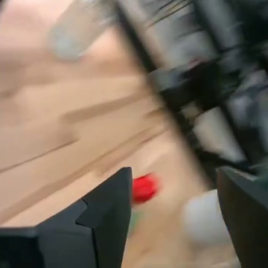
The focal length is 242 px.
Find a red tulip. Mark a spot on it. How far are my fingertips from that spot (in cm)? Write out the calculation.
Where the fingertips would meet: pixel (176, 178), depth ≈ 11.0 cm
Red tulip: pixel (145, 188), depth ≈ 37.3 cm
Ahead = object depth - fingertip depth = 37.3 - 11.0 = 26.3 cm
Right of the fingertips ≈ -2.3 cm
Down from the fingertips ≈ 6.2 cm
Straight-line distance = √(ahead² + right² + down²) = √(26.3² + (-2.3)² + 6.2²) = 27.1 cm
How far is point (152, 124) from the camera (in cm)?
57.1
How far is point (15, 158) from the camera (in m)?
0.28
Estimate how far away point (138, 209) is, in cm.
41.0
